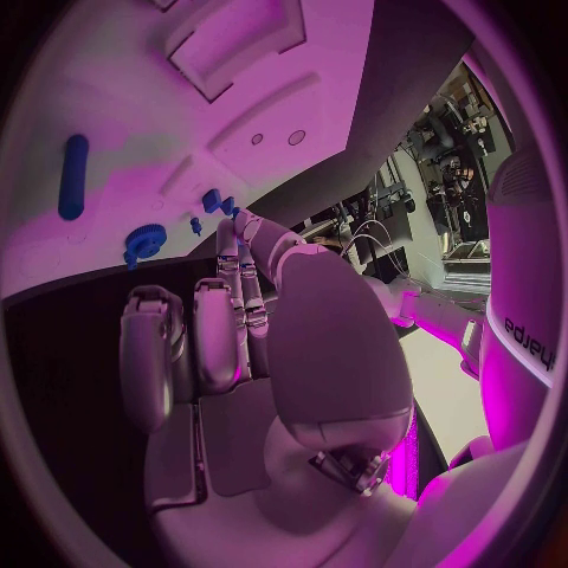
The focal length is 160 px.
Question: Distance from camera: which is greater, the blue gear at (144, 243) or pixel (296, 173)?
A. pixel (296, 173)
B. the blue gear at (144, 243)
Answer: A

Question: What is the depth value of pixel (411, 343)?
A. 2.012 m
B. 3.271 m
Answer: A

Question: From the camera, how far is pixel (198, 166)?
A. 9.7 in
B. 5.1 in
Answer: B

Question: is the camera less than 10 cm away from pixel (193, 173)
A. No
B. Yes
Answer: A

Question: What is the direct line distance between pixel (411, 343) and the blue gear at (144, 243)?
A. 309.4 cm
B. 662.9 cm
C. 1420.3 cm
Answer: A

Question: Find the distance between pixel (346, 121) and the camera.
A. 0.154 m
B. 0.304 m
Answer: A

